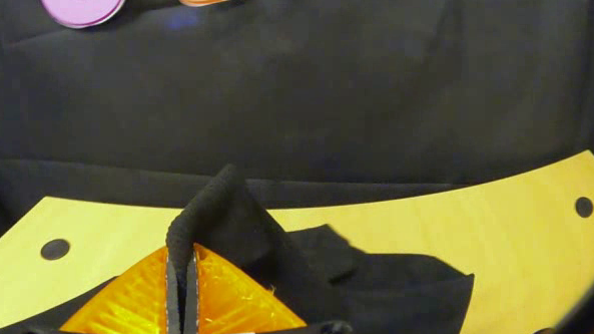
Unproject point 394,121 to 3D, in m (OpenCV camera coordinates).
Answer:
(0.161, -0.075, 0.514)

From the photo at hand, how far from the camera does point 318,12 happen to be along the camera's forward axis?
1.433ft

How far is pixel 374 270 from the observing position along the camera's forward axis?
34.3cm

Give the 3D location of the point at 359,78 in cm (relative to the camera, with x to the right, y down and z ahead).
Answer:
(10.2, -14.5, 48.6)

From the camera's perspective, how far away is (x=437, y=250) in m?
0.36

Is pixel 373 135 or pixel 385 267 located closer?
pixel 385 267

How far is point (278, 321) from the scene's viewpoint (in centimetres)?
9.2

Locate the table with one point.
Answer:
(531, 232)

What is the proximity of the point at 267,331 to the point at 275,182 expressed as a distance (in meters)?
0.51

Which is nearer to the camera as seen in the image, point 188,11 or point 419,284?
point 419,284

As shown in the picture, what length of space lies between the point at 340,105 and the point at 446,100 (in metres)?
0.18

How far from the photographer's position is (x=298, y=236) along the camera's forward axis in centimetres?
40.4

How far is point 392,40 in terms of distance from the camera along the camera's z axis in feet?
1.47

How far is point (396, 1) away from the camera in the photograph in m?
0.42

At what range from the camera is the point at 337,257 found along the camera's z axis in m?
0.36

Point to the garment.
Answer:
(401, 302)

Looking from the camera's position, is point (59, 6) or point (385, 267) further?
point (59, 6)

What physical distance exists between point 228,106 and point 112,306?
48.1 cm

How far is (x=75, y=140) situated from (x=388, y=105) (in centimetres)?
63.3
